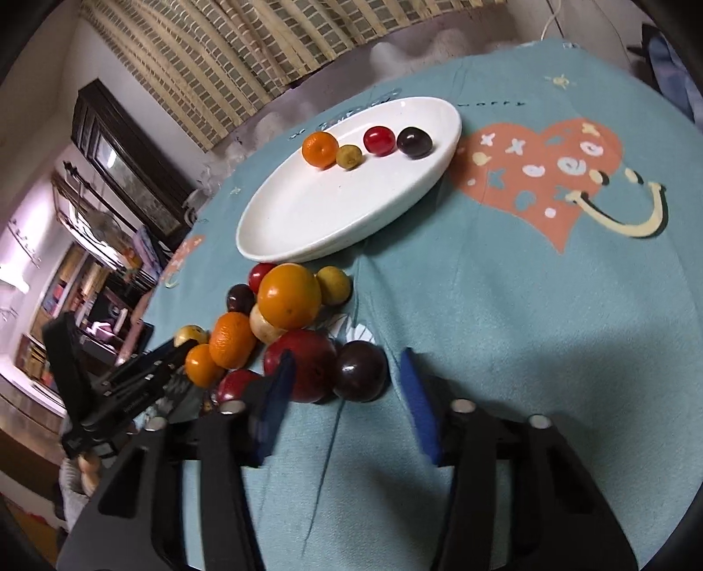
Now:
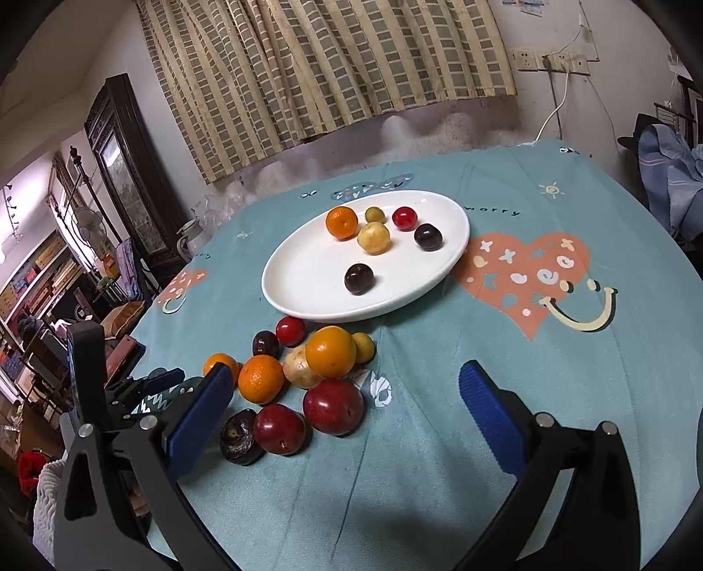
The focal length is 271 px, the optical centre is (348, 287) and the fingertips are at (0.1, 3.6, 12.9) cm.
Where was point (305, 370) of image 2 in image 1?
[266, 324]
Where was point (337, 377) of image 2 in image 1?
[301, 326]
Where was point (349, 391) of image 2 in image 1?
[316, 343]
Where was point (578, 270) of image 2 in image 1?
[610, 159]
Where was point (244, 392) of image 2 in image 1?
[213, 359]
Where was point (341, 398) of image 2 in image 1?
[303, 354]
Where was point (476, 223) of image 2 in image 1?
[473, 119]
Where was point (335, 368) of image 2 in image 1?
[293, 316]
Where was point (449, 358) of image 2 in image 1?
[445, 289]
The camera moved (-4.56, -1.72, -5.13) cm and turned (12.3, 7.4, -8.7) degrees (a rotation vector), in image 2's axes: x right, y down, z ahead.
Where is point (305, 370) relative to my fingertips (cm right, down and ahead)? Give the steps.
In image 1: (266, 324)
Lens distortion: small
Corrected for the turn = (266, 324) rotated by (-12.3, -7.4, 8.7) degrees = (211, 372)
Disparity in x = 211 - 305 = -94 px
Pixels from centre = 211 - 348 = -137 px
Depth = (focal length * move right - pixels from centre * move ahead) / disparity = (271 * (-4.56) - (-137) * (-5.13)) / (-94) = (-1235.76 - 702.81) / (-94) = -1938.57 / (-94) = 20.6 cm
Right of the camera: about -3.4 cm
Down from the camera: about 6.6 cm
Offset = (right, down, depth) - fingertips = (-3.4, 6.6, 20.6) - (0.1, 3.6, 12.9) = (-3.5, 3.0, 7.7) cm
Between the fingers? no
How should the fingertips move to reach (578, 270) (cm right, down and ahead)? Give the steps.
In image 1: (610, 159)
Lens distortion: too large to triangulate
Depth: about 18.2 cm
Right of the camera: about 21.3 cm
Down from the camera: about -1.5 cm
Offset = (right, down, depth) - fingertips = (21.3, -1.5, 18.2) - (0.1, 3.6, 12.9) = (21.2, -5.1, 5.3) cm
Between the fingers? no
